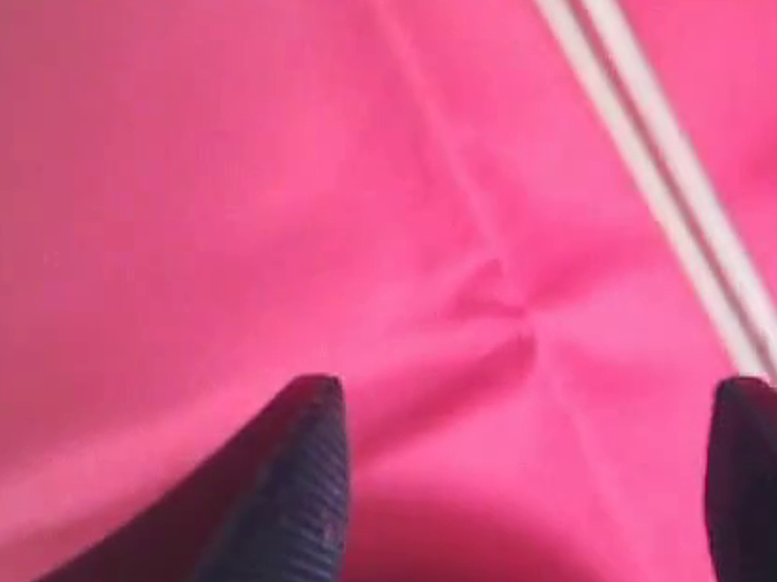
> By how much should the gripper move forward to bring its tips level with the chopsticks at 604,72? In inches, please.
4.3 in
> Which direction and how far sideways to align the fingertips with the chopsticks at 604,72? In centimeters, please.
right: 1.8 cm
